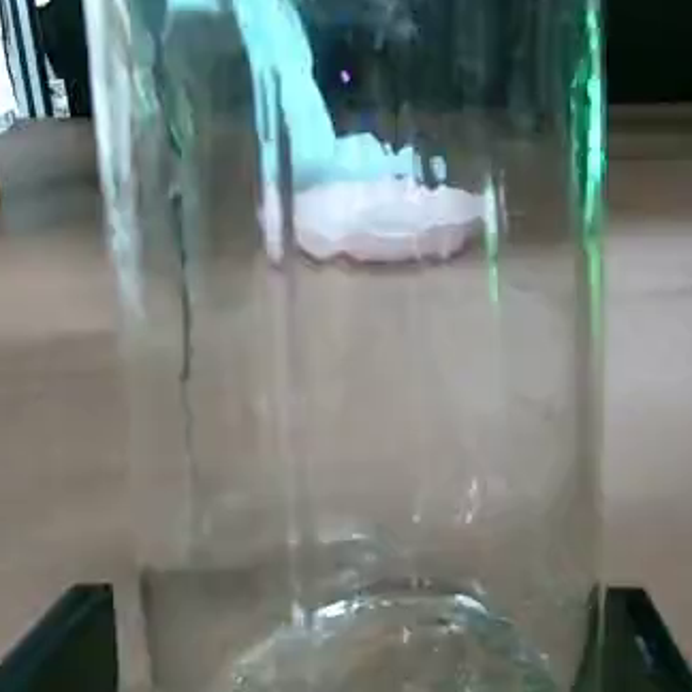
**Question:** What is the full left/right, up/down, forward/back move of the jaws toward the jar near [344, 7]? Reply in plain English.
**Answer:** 0.0 inches left, 4.0 inches up and 1.0 inches back to reach the jar near [344, 7].

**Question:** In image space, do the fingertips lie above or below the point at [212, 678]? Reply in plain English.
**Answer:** The fingertips appear above the point at [212, 678] in the shot.

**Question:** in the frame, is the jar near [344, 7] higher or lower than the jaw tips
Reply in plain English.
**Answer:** In the frame, the jar near [344, 7] appears higher than the jaw tips.

